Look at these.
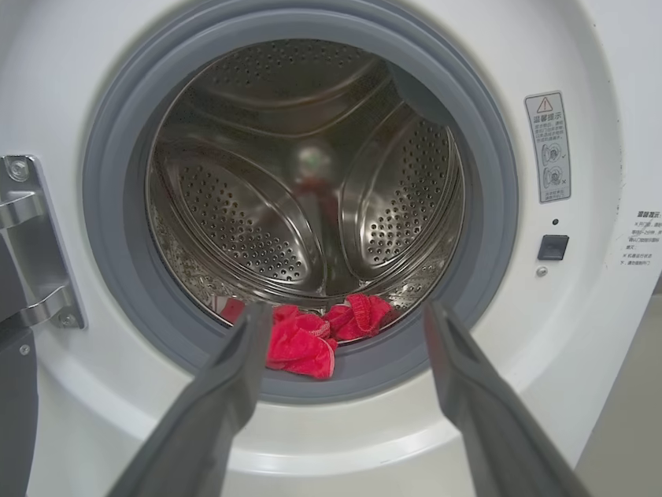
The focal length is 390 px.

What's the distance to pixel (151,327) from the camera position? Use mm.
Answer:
324 mm
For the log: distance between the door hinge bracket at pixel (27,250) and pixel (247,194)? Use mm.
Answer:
369 mm
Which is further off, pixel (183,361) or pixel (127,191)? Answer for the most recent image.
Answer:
pixel (183,361)
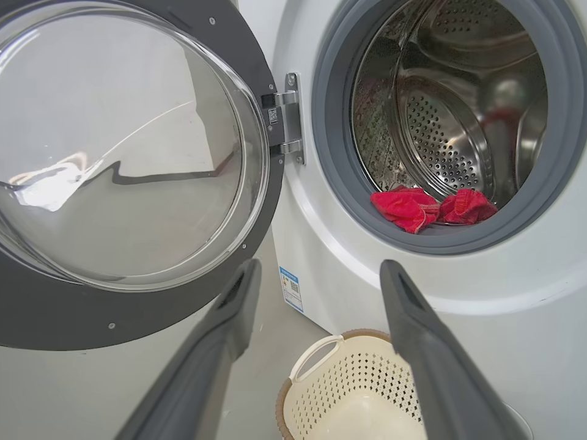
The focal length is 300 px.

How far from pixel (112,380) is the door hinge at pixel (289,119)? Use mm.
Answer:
626 mm
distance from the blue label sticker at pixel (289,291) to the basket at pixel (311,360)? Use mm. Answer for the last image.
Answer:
270 mm
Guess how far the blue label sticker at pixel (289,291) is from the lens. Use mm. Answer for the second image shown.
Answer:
700 mm
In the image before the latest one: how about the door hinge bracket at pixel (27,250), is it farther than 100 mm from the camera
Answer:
yes
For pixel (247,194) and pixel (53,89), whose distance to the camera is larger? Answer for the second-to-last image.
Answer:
pixel (247,194)
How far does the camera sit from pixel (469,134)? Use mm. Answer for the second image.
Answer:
611 mm
